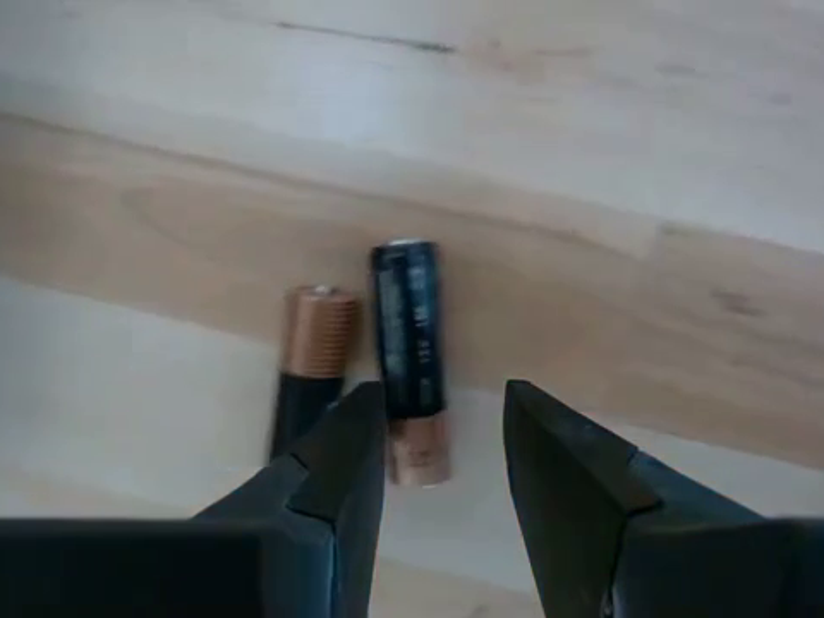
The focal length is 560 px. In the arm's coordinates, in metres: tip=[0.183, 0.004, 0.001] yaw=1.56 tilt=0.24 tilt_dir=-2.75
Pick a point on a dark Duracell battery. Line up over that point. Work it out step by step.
Dark Duracell battery: at (404, 260)
Where the gripper would land: (440, 406)
Gap right in the image: about -0.007 m
Gap up in the image: about 0.030 m
Image right, in the arm's axes = (cos(yaw), sin(yaw)) = (cos(1.56), sin(1.56)) = (0.011, 1.000)
Image up, in the arm's axes = (-sin(yaw), cos(yaw)) = (-1.000, 0.011)
Move = gap right * image right + gap up * image up = -0.007 * (0.011, 1.000) + 0.030 * (-1.000, 0.011) = (-0.030, -0.007) m
Goal = tip + move = (0.183, 0.004) + (-0.030, -0.007) = (0.153, -0.003) m
Length of the move = sqrt((-0.030)^2 + (-0.007)^2) = 0.031 m
Lined up to begin with (within 0.02 m)? 0.031 >= 0.02, so no
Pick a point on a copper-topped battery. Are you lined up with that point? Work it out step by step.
Copper-topped battery: at (320, 308)
Where the gripper would land: (440, 406)
Gap right in the image: about -0.023 m
Gap up in the image: about 0.021 m
Image right, in the arm's axes = (cos(yaw), sin(yaw)) = (cos(1.56), sin(1.56)) = (0.011, 1.000)
Image up, in the arm's axes = (-sin(yaw), cos(yaw)) = (-1.000, 0.011)
Move = gap right * image right + gap up * image up = -0.023 * (0.011, 1.000) + 0.021 * (-1.000, 0.011) = (-0.021, -0.023) m
Goal = tip + move = (0.183, 0.004) + (-0.021, -0.023) = (0.162, -0.019) m
Length of the move = sqrt((-0.021)^2 + (-0.023)^2) = 0.031 m
Lined up (within 0.02 m)? 0.031 >= 0.02, so no
